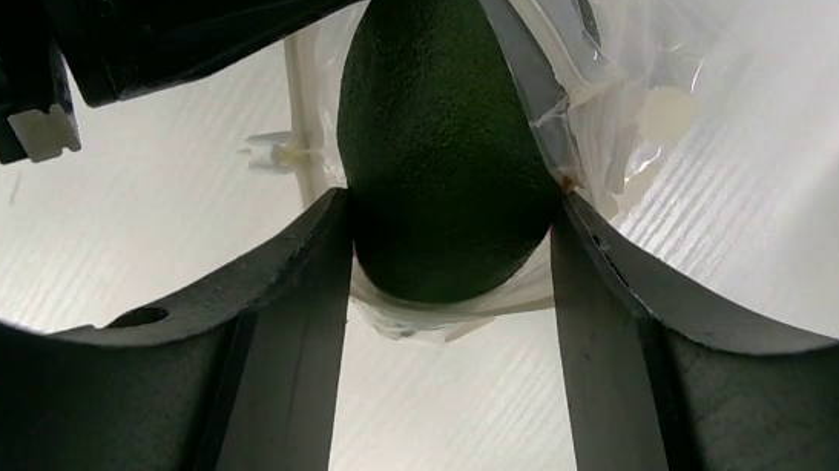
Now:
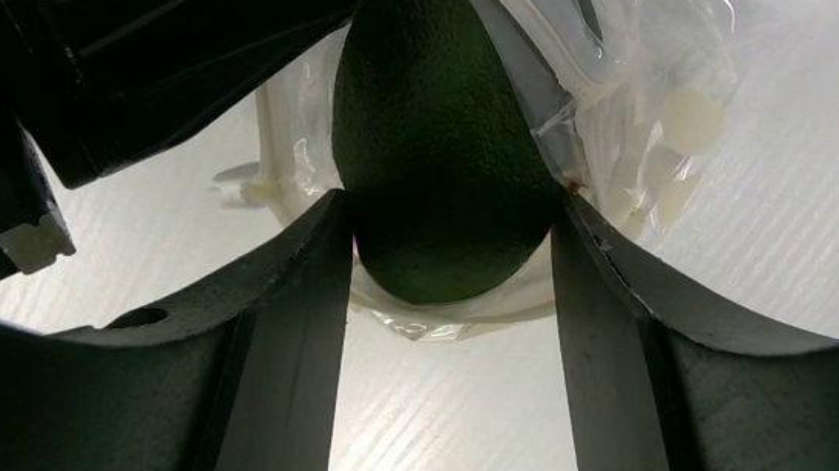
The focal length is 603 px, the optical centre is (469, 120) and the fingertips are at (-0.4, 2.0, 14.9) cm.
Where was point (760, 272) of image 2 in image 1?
[705, 255]
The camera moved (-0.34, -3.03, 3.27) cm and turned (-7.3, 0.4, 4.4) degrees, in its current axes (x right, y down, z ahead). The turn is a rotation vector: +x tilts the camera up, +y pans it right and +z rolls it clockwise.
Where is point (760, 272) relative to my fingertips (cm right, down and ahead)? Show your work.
Match in image 1: (705, 255)
Lens distortion: small
With the camera's turn undone = (705, 255) rotated by (7.3, -0.4, -4.4) degrees = (702, 158)
Parallax in y = 158 - 272 = -114 px
Pixels from centre = 158 - 120 = 38 px
Depth = (focal length * move down - pixels from centre * move ahead) / parallax = (603 * (-3.03) - 38 * 3.27) / (-114) = (-1827.09 - 124.26) / (-114) = -1951.35 / (-114) = 17.1 cm
Right of the camera = (x - centre x) * depth / focal length = (760 - 469) * 17.1 / 603 = 8.3 cm
Down from the camera = (y - centre y) * depth / focal length = (272 - 120) * 17.1 / 603 = 4.3 cm
Offset = (right, down, depth) - fingertips = (8.3, 4.3, 17.1) - (-0.4, 2.0, 14.9) = (8.7, 2.3, 2.2) cm
Would the fingertips close on that exact spot? no
